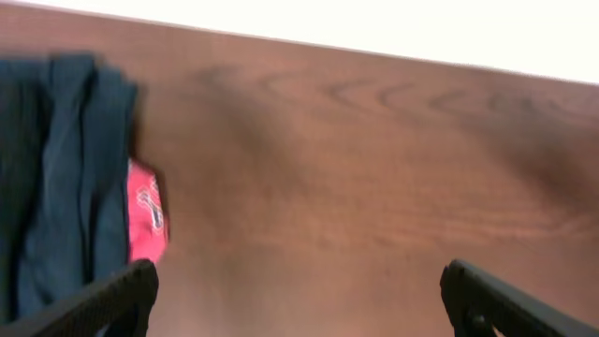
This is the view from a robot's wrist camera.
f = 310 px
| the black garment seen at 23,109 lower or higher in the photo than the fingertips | higher |
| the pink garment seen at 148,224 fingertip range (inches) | 11.2 |
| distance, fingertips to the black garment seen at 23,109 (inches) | 13.9 |
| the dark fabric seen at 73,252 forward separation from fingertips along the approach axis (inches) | 5.0 |
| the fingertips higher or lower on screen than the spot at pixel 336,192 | lower |
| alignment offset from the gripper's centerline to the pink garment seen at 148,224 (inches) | left by 6.5 and down by 4.9 |
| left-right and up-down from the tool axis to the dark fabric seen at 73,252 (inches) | left by 7.6 and down by 4.1 |
